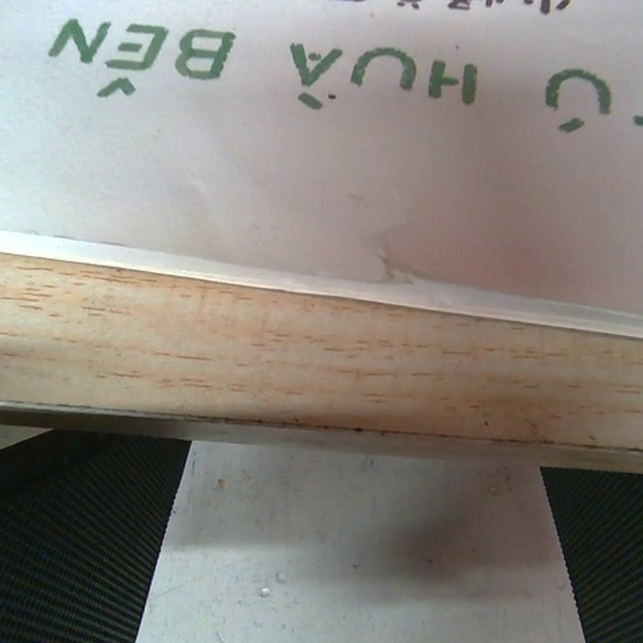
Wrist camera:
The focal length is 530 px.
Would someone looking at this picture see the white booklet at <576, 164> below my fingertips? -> No.
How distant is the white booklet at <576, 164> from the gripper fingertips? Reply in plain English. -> The white booklet at <576, 164> is located 97 millimeters from the end effector's fingertips.
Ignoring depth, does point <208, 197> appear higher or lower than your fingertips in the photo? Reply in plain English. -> Point <208, 197> is higher in the photo.
